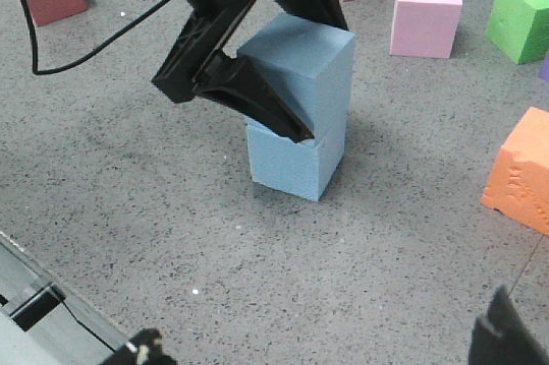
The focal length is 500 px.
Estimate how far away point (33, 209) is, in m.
0.399
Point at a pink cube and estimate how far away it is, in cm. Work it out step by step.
Location: (426, 16)
Opposite edges: (393, 21), (457, 25)
Size in the image = √((457 − 393)² + (25 − 21)²) = 64 px
Physical size ≈ 6.3 cm
Distance = focal length × physical size / size in the image = 500 × 6.3 / 64 = 49.2 cm
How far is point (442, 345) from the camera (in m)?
0.328
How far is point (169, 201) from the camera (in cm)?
40.5
